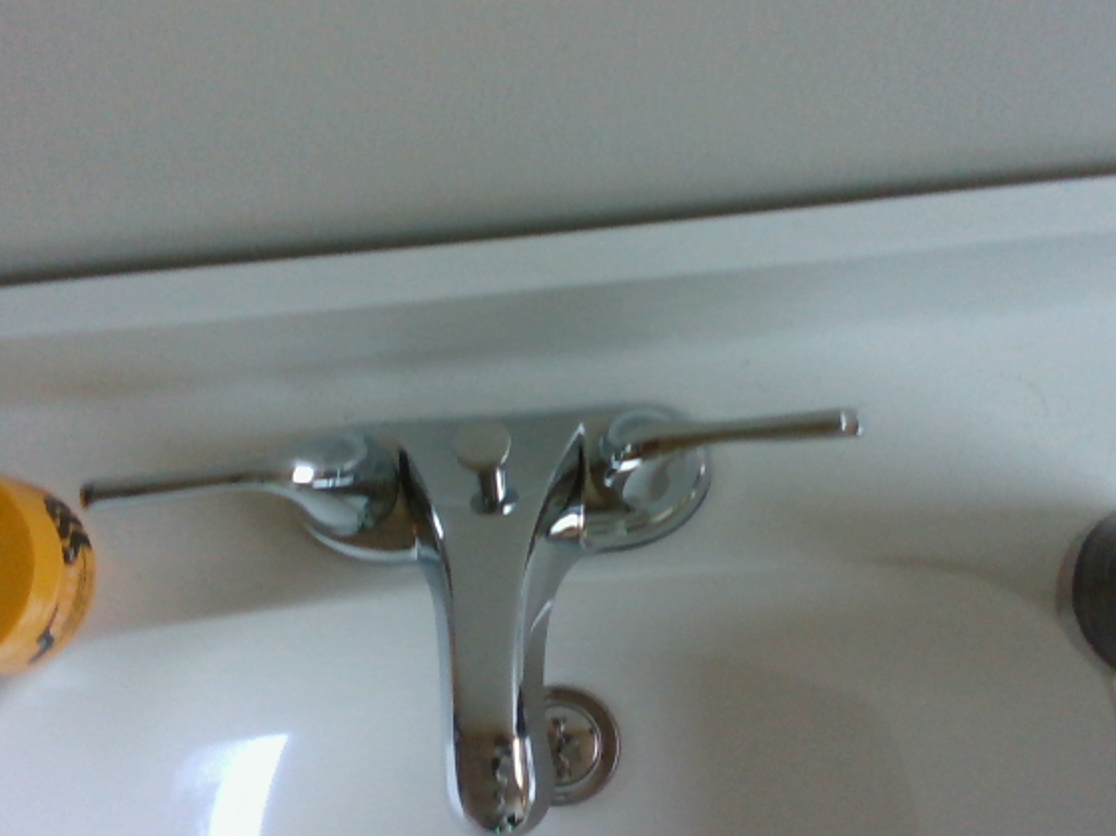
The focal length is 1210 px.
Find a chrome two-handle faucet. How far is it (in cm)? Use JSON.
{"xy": [496, 503], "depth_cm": 37.8}
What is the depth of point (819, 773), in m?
0.41
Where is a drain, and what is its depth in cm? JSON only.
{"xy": [579, 723], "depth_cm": 41.4}
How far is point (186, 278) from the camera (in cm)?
39.6
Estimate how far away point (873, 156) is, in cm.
36.5
